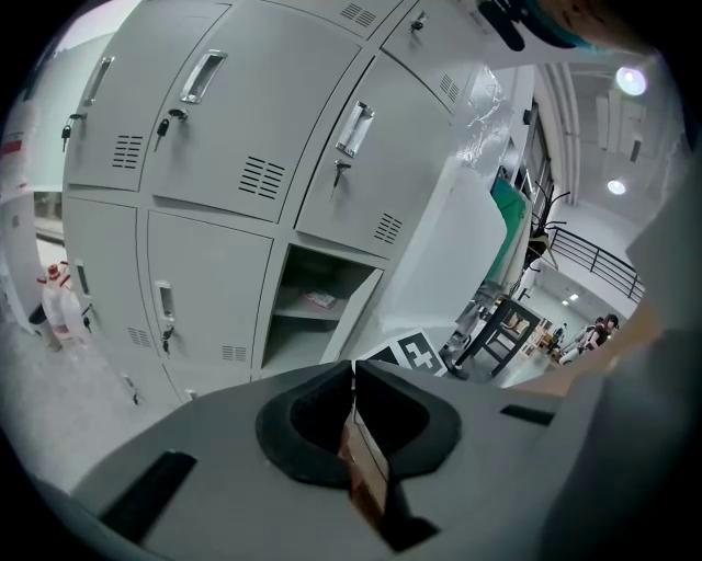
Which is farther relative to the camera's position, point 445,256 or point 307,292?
point 307,292

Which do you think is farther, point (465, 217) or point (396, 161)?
point (465, 217)

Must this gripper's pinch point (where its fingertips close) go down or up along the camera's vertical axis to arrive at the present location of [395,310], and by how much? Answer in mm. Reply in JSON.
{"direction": "down", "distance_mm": 38}

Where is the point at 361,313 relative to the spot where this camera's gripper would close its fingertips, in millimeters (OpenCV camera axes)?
(22, 51, 389)

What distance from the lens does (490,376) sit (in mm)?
1302

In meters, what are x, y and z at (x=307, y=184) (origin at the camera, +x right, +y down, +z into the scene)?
(-0.083, -0.180, 0.280)

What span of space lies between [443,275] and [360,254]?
0.297 m

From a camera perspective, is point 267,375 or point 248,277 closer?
point 248,277

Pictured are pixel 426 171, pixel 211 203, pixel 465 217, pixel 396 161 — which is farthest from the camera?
pixel 465 217

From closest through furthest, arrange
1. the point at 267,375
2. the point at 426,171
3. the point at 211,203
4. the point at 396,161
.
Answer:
the point at 211,203 → the point at 396,161 → the point at 426,171 → the point at 267,375

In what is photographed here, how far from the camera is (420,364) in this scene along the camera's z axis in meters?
0.160

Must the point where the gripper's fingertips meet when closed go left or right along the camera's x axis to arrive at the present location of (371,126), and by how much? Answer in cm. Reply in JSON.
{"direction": "right", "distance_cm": 3.0}

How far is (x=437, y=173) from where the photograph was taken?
365 millimetres

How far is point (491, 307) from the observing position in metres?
0.940

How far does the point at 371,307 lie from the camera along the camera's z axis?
0.500 meters

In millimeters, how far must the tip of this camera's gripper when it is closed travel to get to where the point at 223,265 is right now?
327

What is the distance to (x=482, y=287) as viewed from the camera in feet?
3.128

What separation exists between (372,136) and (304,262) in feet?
1.879

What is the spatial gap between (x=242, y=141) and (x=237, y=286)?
10.95 inches

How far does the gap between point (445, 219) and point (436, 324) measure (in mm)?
410

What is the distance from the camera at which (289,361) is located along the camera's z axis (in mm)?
526

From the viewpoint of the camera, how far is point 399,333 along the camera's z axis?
50.6 cm

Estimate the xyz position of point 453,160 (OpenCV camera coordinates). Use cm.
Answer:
(26.9, -31.7, 34.0)

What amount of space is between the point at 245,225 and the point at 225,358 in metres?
0.384

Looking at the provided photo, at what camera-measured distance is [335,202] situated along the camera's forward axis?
301 mm

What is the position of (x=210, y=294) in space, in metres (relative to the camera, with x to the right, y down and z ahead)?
(-0.307, 0.031, 0.294)

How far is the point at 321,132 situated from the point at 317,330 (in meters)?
0.703
